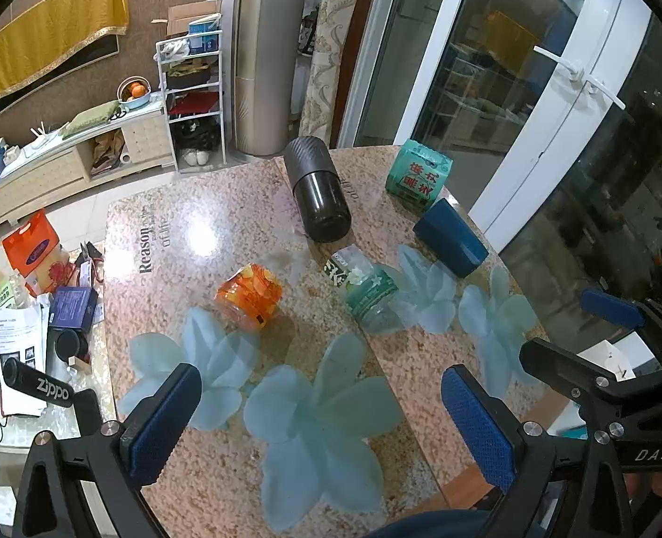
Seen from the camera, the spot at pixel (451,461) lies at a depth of 0.278 m.
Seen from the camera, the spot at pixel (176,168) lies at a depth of 1.509 m.
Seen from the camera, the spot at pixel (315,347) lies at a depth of 0.338 m.
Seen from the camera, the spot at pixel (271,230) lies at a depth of 0.425 m.
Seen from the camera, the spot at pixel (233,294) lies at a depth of 0.286 m.
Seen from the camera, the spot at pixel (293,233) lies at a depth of 0.428 m.
